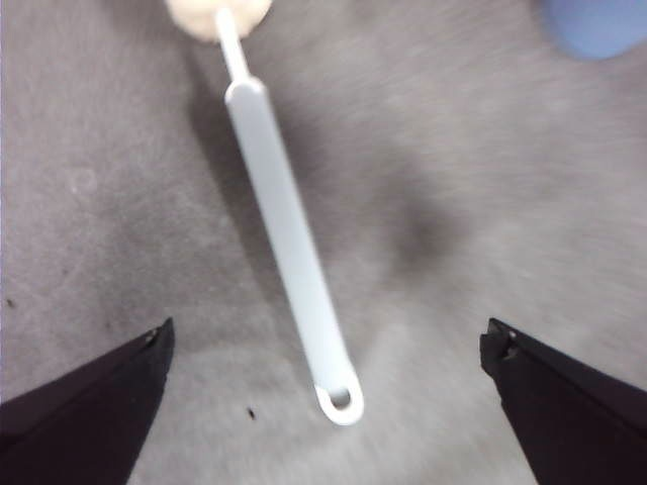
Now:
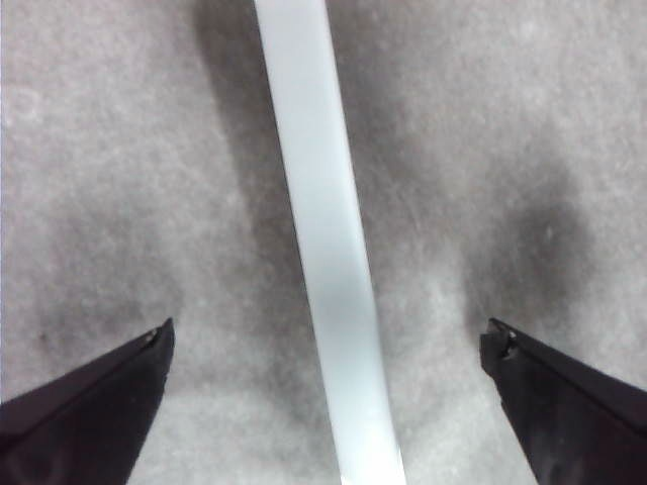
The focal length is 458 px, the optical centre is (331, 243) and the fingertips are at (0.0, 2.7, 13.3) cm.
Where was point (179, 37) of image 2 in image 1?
[181, 127]
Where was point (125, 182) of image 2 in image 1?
[154, 218]
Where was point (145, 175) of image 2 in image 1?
[166, 212]
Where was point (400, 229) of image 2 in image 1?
[334, 227]
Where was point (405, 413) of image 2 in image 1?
[353, 342]
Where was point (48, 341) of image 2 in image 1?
[110, 327]
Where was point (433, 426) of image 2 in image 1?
[372, 348]
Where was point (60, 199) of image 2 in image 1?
[112, 234]
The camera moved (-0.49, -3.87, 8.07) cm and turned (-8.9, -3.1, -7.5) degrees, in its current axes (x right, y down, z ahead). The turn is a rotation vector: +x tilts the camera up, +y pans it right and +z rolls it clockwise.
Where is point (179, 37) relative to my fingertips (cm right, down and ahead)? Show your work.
Same point in image 1: (181, 127)
Lens distortion: small
With the camera's turn undone = (181, 127) rotated by (8.9, 3.1, 7.5) degrees = (222, 32)
Shift in x = 222 − 179 = 43 px
Pixels from centre = 222 − 331 = -109 px
Depth = (focal length × move right − pixels from centre × move ahead) / shift = (458 × (-0.49) − (-109) × 8.07) / 43 = (-224.42 − (-879.63)) / 43 = 655.21 / 43 = 15.2 cm
Right of the camera = (x − centre x) × depth / focal length = (179 − 331) × 15.2 / 458 = -5.0 cm
Down from the camera = (y − centre y) × depth / focal length = (37 − 243) × 15.2 / 458 = -6.8 cm
From the fingertips = (right, down, depth) − fingertips = (-5.0, -6.8, 15.2) − (0.0, 2.7, 13.3) = (-5.0, -9.5, 1.9) cm
Would closing now pinch that exact spot? no
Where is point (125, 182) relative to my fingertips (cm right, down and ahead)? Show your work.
Same point in image 1: (154, 218)
Lens distortion: small
With the camera's turn undone = (154, 218) rotated by (8.9, 3.1, 7.5) degrees = (187, 125)
Shift in x = 187 − 125 = 62 px
Pixels from centre = 187 − 331 = -144 px
Depth = (focal length × move right − pixels from centre × move ahead) / shift = (458 × (-0.49) − (-144) × 8.07) / 62 = (-224.42 − (-1162.08)) / 62 = 937.66 / 62 = 15.1 cm
Right of the camera = (x − centre x) × depth / focal length = (125 − 331) × 15.1 / 458 = -6.8 cm
Down from the camera = (y − centre y) × depth / focal length = (182 − 243) × 15.1 / 458 = -2.0 cm
From the fingertips = (right, down, depth) − fingertips = (-6.8, -2.0, 15.1) − (0.0, 2.7, 13.3) = (-6.8, -4.7, 1.8) cm
Would closing now pinch that exact spot? no
